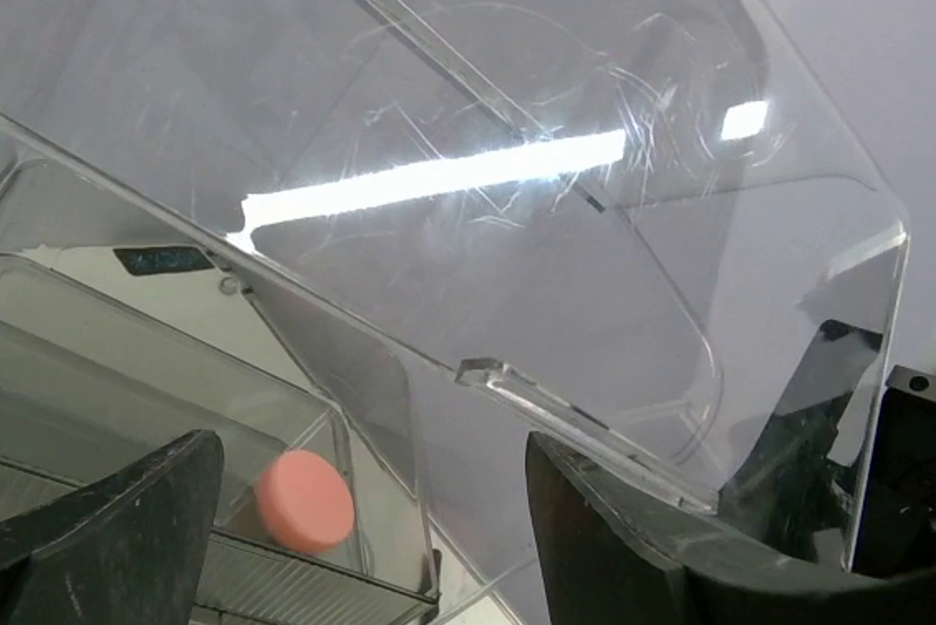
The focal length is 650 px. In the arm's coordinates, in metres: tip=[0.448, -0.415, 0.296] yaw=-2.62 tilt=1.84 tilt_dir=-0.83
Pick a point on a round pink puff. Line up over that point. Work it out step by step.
Round pink puff: at (303, 499)
Spot straight below the gripper: below the image
Offset right in the image ≈ 0.053 m
Offset up in the image ≈ 0.137 m
Image right, in the arm's axes = (cos(yaw), sin(yaw)) = (cos(-2.62), sin(-2.62)) = (-0.867, -0.498)
Image up, in the arm's axes = (-sin(yaw), cos(yaw)) = (0.498, -0.867)
Move = offset right * image right + offset up * image up = 0.053 * (-0.867, -0.498) + 0.137 * (0.498, -0.867) = (0.022, -0.145) m
Goal = tip + move = (0.448, -0.415) + (0.022, -0.145) = (0.470, -0.560) m
Length of the move = sqrt(0.022^2 + (-0.145)^2) = 0.147 m
Lined up before the move (within 0.02 m)? 0.147 >= 0.02, so no
